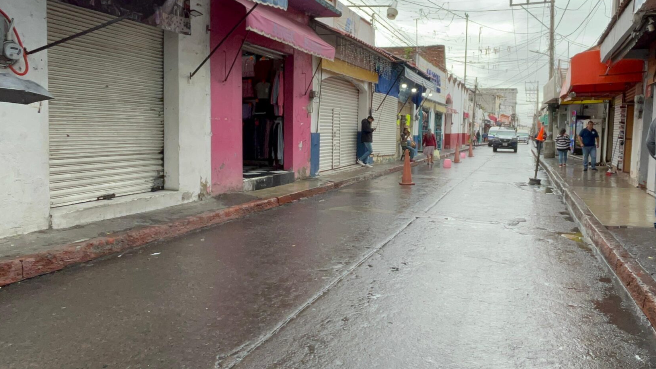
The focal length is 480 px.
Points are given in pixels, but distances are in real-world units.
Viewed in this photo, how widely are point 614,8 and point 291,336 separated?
18.0 meters

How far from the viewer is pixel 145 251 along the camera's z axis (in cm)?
579

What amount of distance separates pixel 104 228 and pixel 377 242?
11.2 ft

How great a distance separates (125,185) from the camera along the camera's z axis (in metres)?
7.57

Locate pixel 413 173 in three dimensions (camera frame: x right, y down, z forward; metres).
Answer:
(2.93, -0.39, 15.97)

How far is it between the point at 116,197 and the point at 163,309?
397cm

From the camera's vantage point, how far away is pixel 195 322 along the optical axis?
3.67 metres

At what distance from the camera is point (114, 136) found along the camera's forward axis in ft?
23.9

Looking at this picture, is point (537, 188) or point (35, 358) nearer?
point (35, 358)

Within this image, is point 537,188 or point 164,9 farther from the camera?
point 537,188

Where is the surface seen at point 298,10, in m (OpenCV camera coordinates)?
(-0.69, -4.23, 11.43)

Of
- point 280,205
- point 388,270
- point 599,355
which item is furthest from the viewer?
point 280,205

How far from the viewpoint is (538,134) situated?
1817 cm

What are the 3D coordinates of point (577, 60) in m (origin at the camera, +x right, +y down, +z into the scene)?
(7.28, -3.60, 13.17)

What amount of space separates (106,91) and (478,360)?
6285mm

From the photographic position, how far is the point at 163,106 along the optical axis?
26.6 feet

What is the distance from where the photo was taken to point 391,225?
23.5 ft

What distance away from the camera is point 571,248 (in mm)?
5833

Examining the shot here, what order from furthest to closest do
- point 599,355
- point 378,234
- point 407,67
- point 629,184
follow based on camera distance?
point 407,67 > point 629,184 > point 378,234 > point 599,355

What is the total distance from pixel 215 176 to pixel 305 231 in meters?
2.91

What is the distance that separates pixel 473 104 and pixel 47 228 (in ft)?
139

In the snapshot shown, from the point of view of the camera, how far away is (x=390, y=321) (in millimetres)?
3622
